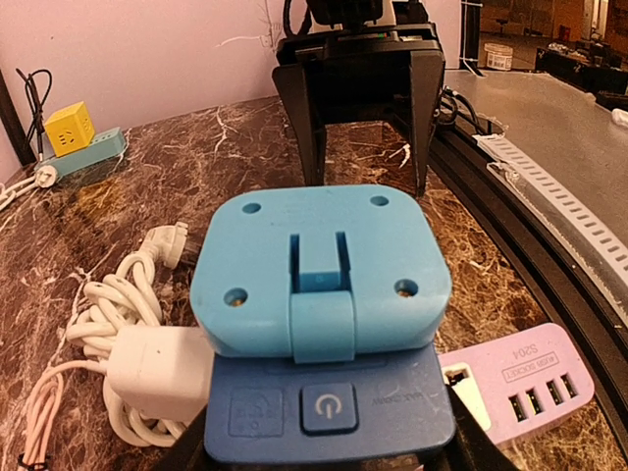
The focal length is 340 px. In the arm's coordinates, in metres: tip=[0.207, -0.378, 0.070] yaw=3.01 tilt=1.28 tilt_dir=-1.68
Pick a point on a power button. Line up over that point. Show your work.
Power button: at (328, 404)
Going straight down, the gripper lands at: (313, 415)
Error right in the image ≈ 0.005 m
Error up in the image ≈ -0.007 m (measured in the arm's xy plane; from this camera angle, the point appears above the landing spot)
Image right, in the arm's axes = (cos(yaw), sin(yaw)) = (cos(3.01), sin(3.01)) = (-0.991, 0.131)
Image up, in the arm's axes = (-sin(yaw), cos(yaw)) = (-0.131, -0.991)
Move = error right × image right + error up × image up = 0.005 × (-0.991, 0.131) + (-0.007) × (-0.131, -0.991) = (-0.004, 0.008) m
Goal = tip + move = (0.207, -0.378) + (-0.004, 0.008) = (0.203, -0.370) m
Length of the move = √((-0.004)² + 0.008²) = 0.009 m
Already lined up (within 0.02 m)? 0.009 < 0.02, so yes
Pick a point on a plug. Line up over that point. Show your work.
Plug: at (160, 367)
Going straight down, the gripper lands at: (313, 415)
Error right in the image ≈ -0.048 m
Error up in the image ≈ 0.010 m
Image right, in the arm's axes = (cos(yaw), sin(yaw)) = (cos(3.01), sin(3.01)) = (-0.991, 0.131)
Image up, in the arm's axes = (-sin(yaw), cos(yaw)) = (-0.131, -0.991)
Move = error right × image right + error up × image up = -0.048 × (-0.991, 0.131) + 0.010 × (-0.131, -0.991) = (0.046, -0.016) m
Goal = tip + move = (0.207, -0.378) + (0.046, -0.016) = (0.253, -0.394) m
Length of the move = √(0.046² + (-0.016)²) = 0.049 m
Already lined up (within 0.02 m)? 0.049 ≥ 0.02, so no
